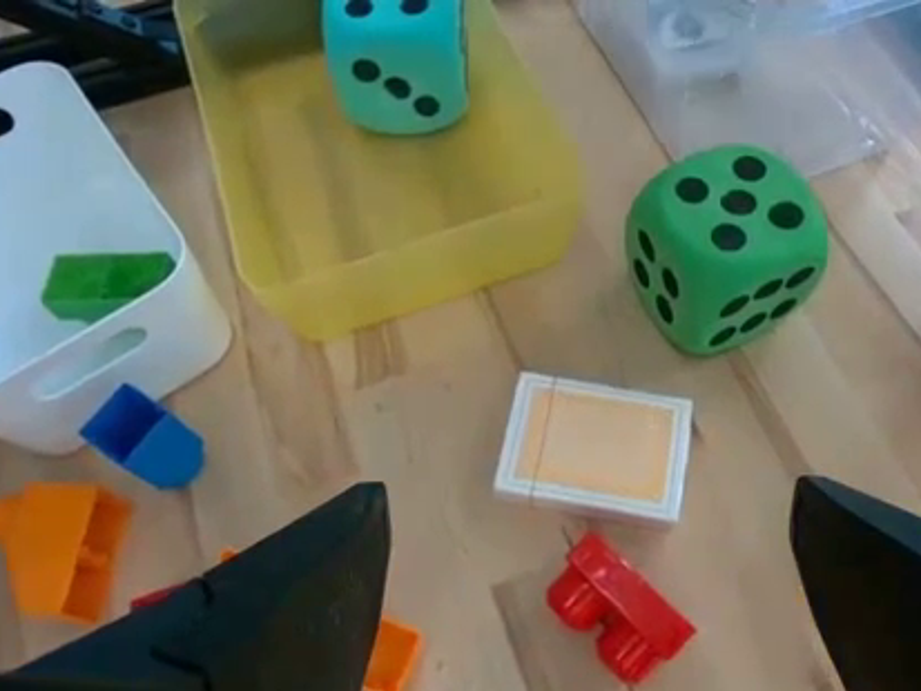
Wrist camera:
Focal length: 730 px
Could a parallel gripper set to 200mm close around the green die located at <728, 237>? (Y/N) Y.
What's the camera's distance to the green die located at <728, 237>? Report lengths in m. It's 0.344m away.
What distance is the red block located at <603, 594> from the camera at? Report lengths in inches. 12.7in from the camera.
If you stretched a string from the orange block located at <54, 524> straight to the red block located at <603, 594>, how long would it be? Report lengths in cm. Looks like 26.0cm.
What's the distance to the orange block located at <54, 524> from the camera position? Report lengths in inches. It's roughly 13.5in from the lens.
